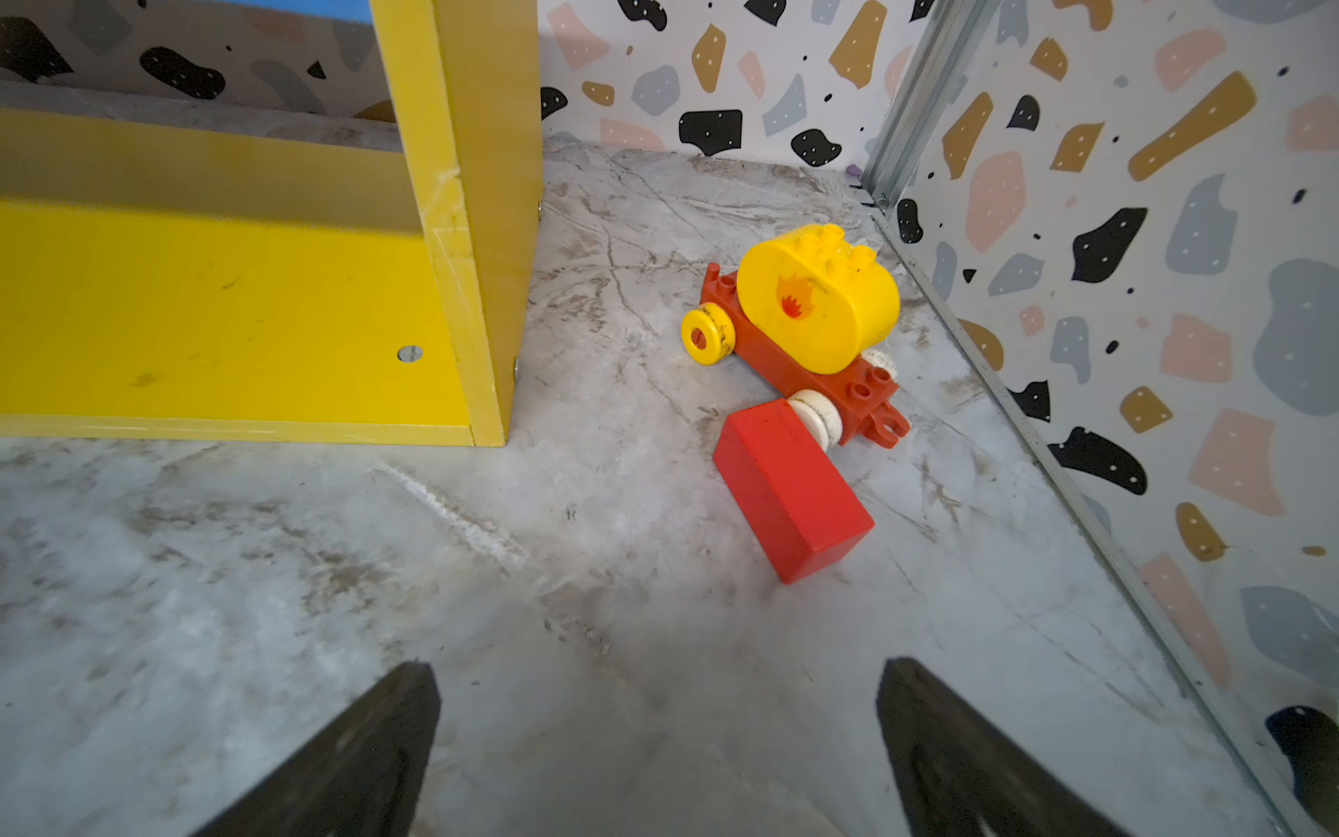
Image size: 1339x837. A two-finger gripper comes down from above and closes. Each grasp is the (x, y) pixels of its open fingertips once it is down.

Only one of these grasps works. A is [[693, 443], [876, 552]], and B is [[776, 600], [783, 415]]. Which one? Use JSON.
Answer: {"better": "A", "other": "blocked"}

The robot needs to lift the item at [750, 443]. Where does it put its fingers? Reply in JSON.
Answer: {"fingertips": [[671, 484], [887, 522]]}

